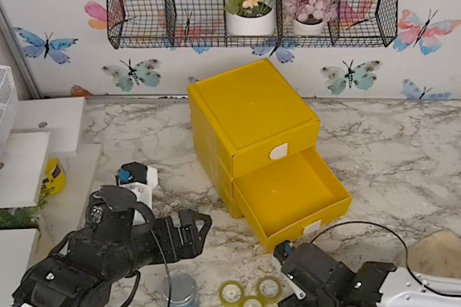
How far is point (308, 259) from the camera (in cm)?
67.4
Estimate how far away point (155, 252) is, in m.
0.66
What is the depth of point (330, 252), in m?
0.97
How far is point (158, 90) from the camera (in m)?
1.25
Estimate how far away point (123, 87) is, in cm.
125.7
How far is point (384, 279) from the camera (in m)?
0.61
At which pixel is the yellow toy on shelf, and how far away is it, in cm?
(55, 180), 100.2 cm
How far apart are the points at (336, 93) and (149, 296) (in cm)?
69.2
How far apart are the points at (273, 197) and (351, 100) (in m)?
0.43
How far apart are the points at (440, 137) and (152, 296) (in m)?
0.76
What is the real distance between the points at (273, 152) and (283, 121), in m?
0.06
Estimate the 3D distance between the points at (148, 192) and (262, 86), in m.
0.37
